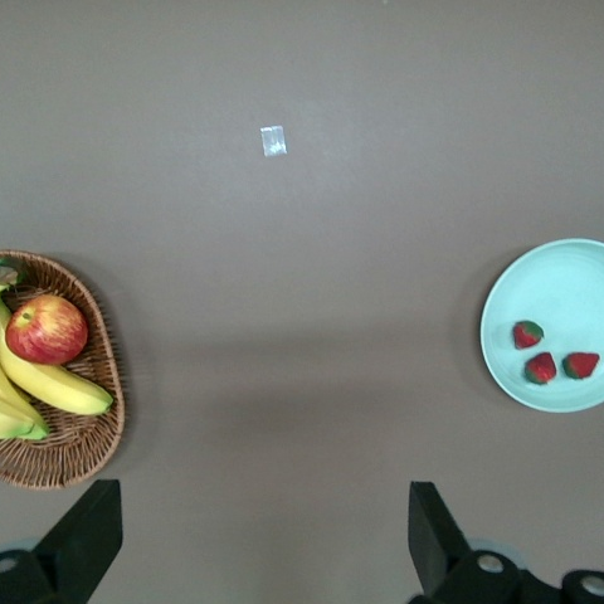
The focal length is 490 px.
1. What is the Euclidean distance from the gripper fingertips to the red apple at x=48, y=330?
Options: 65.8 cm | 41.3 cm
41.3 cm
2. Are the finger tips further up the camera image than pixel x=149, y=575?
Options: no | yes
yes
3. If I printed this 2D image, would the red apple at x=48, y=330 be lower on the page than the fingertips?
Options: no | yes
no
